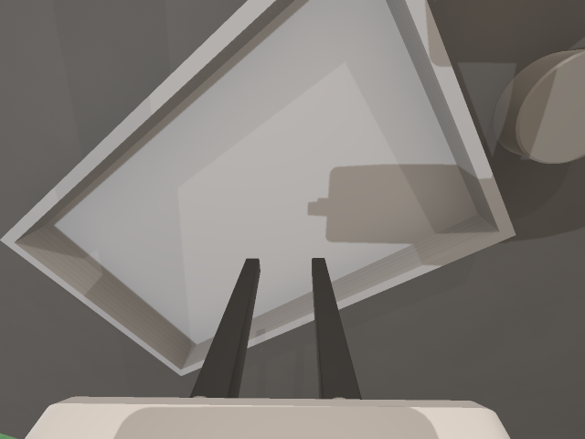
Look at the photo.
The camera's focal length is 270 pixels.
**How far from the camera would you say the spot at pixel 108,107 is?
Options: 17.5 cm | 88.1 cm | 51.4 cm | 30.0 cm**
17.5 cm

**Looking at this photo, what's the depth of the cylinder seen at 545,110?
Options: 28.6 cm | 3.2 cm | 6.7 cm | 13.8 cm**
13.8 cm

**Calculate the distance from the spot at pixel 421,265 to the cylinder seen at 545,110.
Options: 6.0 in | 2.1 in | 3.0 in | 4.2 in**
4.2 in

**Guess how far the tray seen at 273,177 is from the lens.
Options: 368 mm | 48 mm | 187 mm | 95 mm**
187 mm

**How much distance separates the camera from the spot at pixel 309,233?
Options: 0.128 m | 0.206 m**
0.206 m

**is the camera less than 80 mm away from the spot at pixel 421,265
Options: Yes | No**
No

